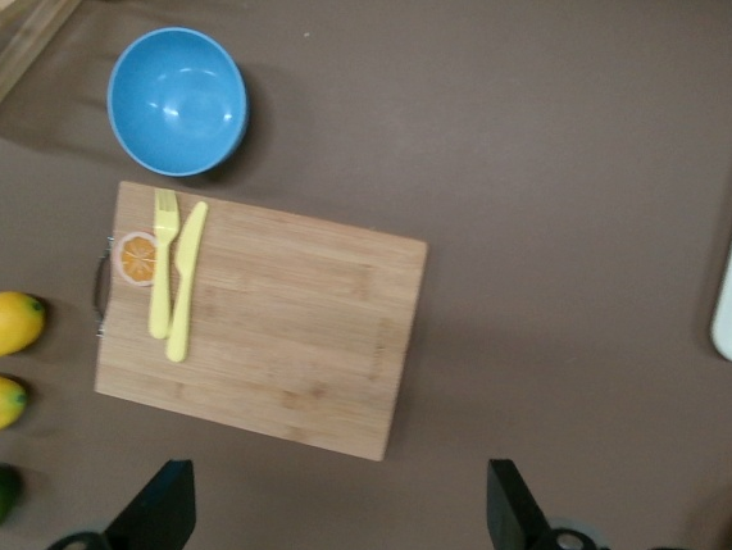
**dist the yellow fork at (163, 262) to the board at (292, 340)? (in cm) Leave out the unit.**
16.0

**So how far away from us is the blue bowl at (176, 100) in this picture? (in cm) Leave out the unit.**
51.4

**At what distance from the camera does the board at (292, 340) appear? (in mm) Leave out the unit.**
526

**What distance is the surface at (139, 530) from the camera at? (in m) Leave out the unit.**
0.116

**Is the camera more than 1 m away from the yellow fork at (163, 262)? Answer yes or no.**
no

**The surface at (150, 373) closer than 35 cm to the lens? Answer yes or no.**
no

